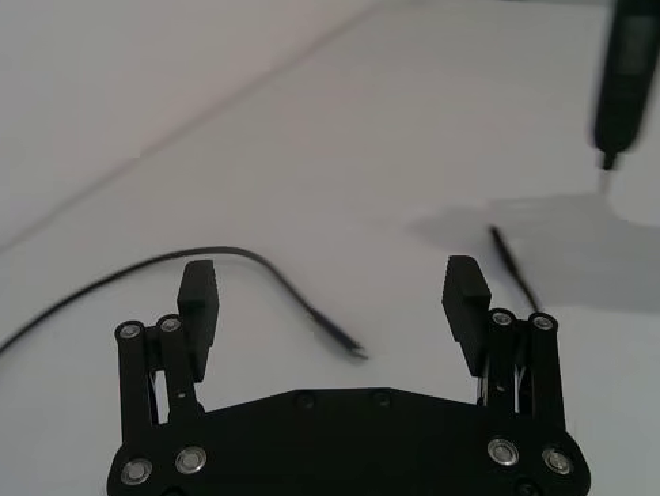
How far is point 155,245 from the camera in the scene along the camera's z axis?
410 millimetres

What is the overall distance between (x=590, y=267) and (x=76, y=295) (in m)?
0.33

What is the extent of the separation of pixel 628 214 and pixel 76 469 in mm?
347

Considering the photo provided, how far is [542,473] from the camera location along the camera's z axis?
0.346 ft

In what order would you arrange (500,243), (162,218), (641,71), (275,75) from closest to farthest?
(641,71) < (500,243) < (162,218) < (275,75)

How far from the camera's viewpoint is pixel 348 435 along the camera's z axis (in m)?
0.11

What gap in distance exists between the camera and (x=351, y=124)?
50.5 centimetres

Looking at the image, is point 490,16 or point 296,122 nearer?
point 296,122

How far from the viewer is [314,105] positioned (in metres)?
0.55

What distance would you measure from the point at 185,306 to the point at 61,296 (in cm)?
26.0

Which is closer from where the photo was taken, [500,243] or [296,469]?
[296,469]

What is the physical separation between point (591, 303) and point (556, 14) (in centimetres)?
46.4

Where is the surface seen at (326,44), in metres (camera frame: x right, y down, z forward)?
(-0.004, -0.263, 0.676)

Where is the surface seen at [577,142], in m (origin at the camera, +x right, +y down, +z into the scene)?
(0.188, -0.080, 0.404)

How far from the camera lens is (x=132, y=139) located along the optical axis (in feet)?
1.63

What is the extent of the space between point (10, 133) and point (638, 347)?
17.53 inches

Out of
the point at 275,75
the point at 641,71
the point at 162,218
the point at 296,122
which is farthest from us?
the point at 275,75

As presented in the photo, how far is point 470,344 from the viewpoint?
0.15 m

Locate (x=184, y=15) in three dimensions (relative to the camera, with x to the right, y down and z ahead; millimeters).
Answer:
(-140, -223, 495)

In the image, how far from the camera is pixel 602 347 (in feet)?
0.92

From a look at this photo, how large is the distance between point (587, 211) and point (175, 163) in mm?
353

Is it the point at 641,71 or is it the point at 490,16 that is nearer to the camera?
the point at 641,71

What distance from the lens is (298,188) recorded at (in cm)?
44.4
